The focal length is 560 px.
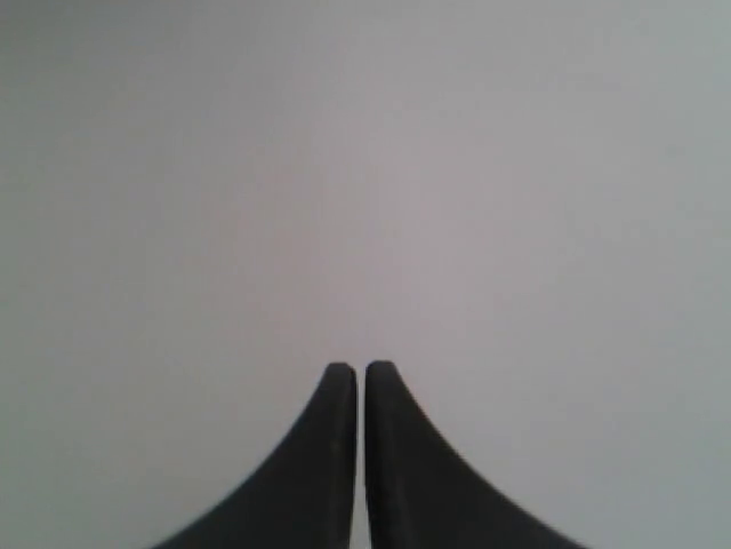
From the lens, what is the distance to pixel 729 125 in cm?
40.1

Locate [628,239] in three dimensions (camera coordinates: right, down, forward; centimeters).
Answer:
(17.9, -0.7, 38.4)

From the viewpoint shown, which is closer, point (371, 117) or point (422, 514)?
point (422, 514)

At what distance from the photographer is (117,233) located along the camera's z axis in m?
0.383

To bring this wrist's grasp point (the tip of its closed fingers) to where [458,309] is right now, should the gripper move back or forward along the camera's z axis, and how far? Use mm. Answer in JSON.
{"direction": "forward", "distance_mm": 253}

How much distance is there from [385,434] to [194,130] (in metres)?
0.353

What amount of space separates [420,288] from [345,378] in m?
0.273

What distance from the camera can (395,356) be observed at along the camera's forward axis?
36.7cm

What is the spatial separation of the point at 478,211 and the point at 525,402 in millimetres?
129

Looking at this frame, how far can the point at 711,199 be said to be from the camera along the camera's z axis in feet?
1.277

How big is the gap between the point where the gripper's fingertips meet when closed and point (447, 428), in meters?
0.258

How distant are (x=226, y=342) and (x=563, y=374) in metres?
0.219

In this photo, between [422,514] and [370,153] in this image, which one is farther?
[370,153]

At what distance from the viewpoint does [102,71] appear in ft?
1.334

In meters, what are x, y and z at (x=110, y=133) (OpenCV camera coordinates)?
(-0.178, -0.082, 0.398)

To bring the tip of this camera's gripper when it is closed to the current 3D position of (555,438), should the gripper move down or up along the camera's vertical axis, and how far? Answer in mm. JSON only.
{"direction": "down", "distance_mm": 86}

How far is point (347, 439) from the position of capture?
8.8cm

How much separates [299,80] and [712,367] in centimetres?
33.7

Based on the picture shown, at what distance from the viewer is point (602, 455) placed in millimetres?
354

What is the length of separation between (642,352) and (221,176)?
0.304 meters

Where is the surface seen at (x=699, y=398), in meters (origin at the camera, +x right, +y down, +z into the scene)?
(0.214, 0.094, 0.362)

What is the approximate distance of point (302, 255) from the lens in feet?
1.245

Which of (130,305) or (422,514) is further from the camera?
(130,305)

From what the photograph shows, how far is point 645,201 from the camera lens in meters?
0.389

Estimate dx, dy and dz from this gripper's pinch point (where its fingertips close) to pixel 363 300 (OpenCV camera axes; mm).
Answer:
(1, 1, 254)
